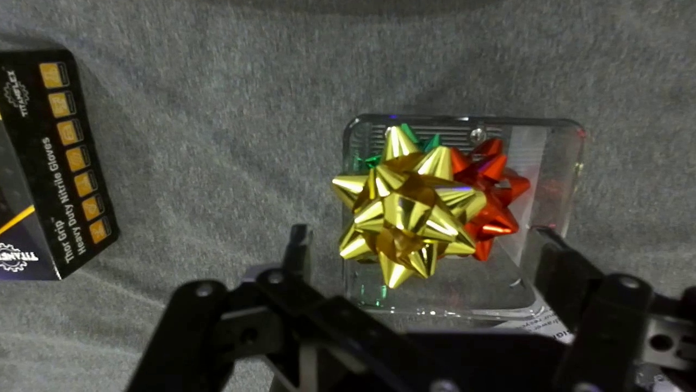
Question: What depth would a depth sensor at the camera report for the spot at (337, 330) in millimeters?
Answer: About 87 mm.

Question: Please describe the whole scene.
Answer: A clear plastic container holding shiny gold, red and green gift bows sits on a grey fabric surface. A black box of nitrile gloves lies to the left. Dark gripper parts reach in from the bottom of the view, on either side of the container.

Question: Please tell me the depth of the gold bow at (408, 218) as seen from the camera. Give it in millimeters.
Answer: About 165 mm.

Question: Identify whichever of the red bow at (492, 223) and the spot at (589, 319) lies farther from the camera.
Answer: The red bow at (492, 223).

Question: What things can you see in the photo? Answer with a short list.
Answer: Shiny gift bows, a clear plastic container, a glove box, grey fabric, black gripper parts

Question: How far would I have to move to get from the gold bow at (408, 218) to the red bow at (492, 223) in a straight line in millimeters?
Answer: About 56 mm.

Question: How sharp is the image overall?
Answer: The image is a little soft and grainy, but the main objects are still easy to make out.

